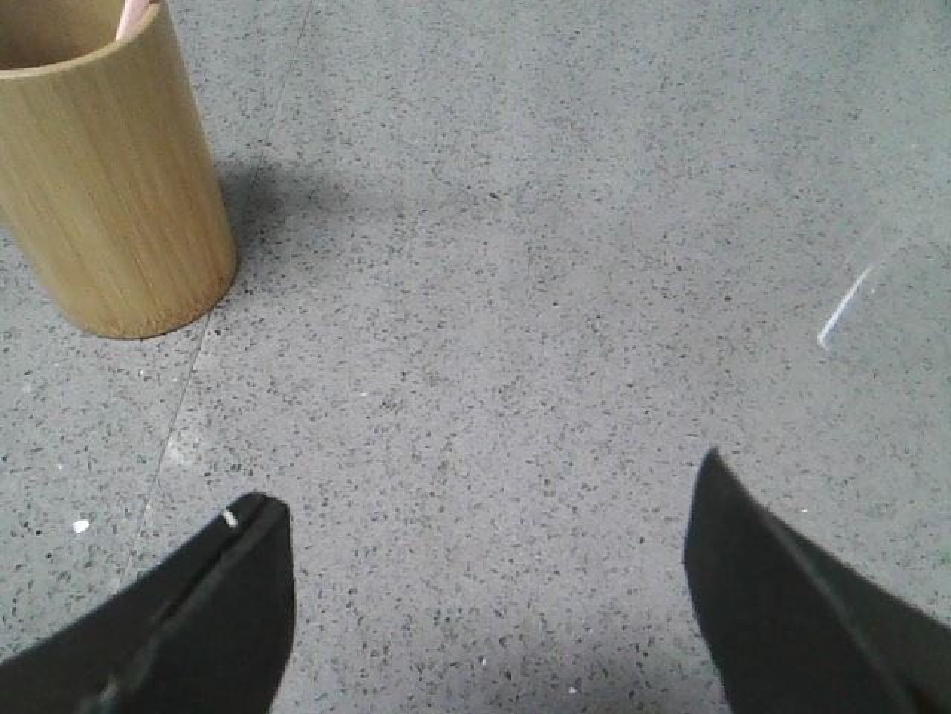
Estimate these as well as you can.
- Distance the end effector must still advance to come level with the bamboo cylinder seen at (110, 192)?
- Around 15.5 centimeters
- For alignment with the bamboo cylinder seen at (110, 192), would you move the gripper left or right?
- Left
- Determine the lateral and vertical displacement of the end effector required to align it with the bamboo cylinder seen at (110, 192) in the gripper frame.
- Left: 12.7 centimeters / up: 2.9 centimeters
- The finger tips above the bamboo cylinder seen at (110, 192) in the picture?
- No
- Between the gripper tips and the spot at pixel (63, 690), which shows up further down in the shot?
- The spot at pixel (63, 690)
